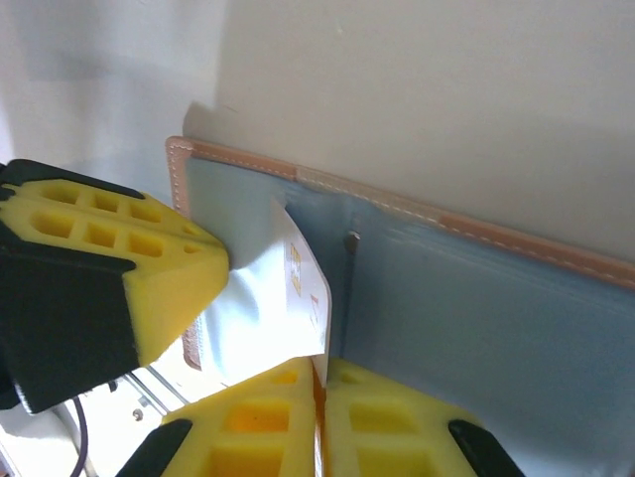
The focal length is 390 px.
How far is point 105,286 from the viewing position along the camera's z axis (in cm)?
9.9

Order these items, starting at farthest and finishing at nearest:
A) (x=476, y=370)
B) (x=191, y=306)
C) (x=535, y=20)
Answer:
1. (x=191, y=306)
2. (x=476, y=370)
3. (x=535, y=20)

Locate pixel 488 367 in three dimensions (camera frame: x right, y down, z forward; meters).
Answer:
(0.040, 0.030, 0.089)

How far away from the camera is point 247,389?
7.4 centimetres

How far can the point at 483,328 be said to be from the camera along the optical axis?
3.43 inches

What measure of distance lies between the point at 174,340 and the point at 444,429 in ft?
0.287

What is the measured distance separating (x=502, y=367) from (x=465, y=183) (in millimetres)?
42

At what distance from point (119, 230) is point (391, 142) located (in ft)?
0.270

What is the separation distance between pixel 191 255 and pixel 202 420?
66 mm

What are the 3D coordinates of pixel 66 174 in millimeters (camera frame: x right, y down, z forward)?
(-83, -22, 130)

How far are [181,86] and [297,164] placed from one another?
0.174ft

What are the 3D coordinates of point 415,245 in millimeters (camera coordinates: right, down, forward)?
(23, 2, 90)

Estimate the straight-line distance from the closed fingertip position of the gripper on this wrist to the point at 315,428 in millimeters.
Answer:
31

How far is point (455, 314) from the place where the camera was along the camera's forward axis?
0.090 meters

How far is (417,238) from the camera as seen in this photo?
8.9cm

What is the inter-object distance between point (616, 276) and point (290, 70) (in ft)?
0.271

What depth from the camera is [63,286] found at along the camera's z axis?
0.311 ft

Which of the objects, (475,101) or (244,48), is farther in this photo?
(244,48)

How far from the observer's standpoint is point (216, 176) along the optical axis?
128 millimetres

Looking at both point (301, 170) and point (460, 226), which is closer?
point (460, 226)

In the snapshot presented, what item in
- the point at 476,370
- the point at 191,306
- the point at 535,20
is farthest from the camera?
the point at 191,306

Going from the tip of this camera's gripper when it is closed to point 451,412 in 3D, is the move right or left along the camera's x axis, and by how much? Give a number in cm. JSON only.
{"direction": "right", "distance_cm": 2.2}

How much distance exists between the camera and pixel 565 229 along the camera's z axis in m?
0.071

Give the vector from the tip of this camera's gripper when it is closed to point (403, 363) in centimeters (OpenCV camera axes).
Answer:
(2.2, 0.0, 1.1)

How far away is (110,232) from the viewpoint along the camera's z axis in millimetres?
114

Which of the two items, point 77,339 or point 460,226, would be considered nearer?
point 460,226

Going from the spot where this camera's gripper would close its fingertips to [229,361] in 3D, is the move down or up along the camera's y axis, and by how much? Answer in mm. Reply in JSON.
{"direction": "down", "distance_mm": 20}
